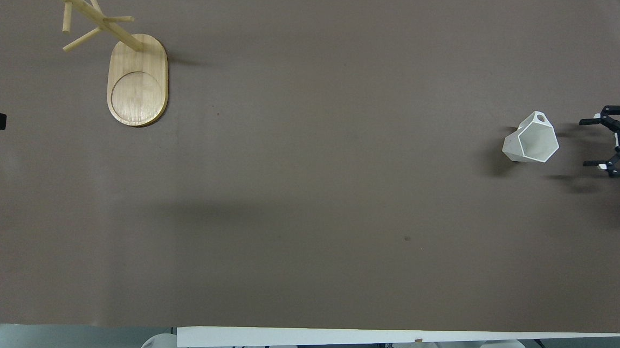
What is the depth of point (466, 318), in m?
0.820
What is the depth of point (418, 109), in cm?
86.1
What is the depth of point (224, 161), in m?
0.851
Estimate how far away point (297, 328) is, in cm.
82.0
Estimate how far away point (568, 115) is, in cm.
86.5
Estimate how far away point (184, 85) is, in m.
0.862
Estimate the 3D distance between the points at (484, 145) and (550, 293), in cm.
36.3
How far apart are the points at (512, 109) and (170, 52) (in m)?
0.820
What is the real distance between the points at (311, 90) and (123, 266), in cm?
58.0
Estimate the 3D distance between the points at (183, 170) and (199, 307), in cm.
31.0
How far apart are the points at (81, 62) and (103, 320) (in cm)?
59.4
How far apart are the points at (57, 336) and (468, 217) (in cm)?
178.4
